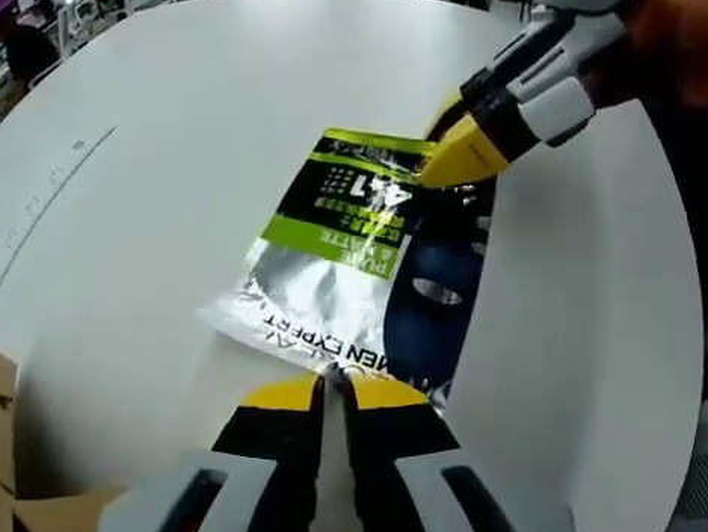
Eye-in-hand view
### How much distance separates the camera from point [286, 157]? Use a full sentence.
Measured from the camera, point [286, 157] is 19.7 cm away.

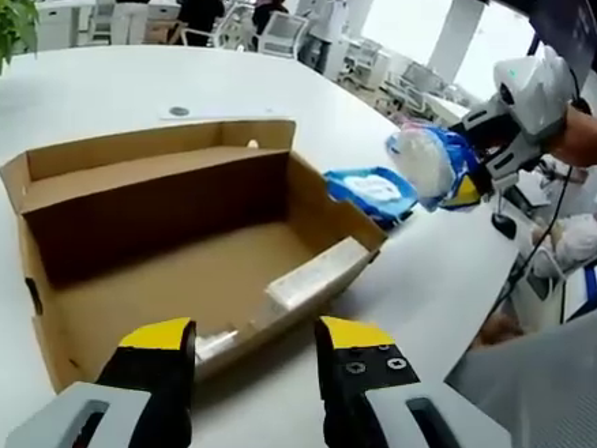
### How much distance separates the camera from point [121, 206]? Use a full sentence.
Measured from the camera, point [121, 206] is 21.0 cm away.

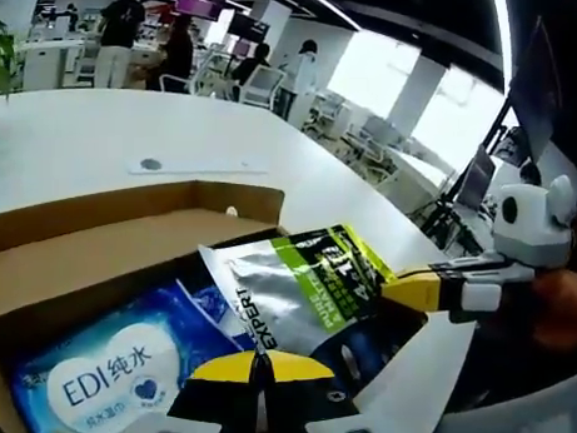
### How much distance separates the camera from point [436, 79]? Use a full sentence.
Measured from the camera, point [436, 79] is 401.0 cm away.

